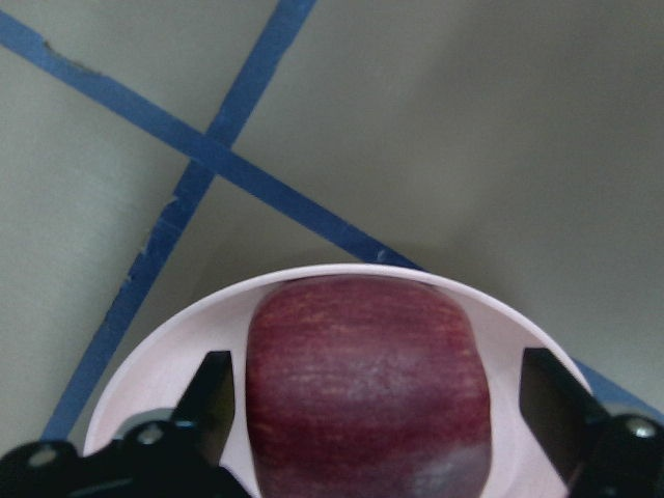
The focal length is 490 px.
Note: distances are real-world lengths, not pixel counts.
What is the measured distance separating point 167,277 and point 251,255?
3.3cm

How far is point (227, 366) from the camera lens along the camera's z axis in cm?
13.7

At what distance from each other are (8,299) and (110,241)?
0.159ft

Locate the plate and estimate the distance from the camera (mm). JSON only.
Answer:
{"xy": [157, 364], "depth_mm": 171}

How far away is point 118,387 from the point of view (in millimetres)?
164

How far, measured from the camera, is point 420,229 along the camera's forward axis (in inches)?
6.91

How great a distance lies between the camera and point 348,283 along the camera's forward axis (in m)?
0.140

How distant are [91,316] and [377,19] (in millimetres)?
150

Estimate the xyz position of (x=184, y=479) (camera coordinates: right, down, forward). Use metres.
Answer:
(-0.026, 0.038, 0.079)

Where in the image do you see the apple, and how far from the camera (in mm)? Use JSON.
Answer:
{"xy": [368, 390], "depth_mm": 118}

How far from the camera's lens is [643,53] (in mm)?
157

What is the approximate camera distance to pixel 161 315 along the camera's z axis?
18.6 cm

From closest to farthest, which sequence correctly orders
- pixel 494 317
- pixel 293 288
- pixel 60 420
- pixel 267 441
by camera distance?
pixel 267 441, pixel 293 288, pixel 494 317, pixel 60 420

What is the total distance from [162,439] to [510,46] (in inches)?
5.90

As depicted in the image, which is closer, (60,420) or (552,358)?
(552,358)

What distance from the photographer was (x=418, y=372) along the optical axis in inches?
4.75

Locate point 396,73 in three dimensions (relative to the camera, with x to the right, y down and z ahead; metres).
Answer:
(0.018, -0.057, 0.159)

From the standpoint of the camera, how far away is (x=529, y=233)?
0.177 metres

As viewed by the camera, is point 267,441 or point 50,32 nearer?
point 267,441
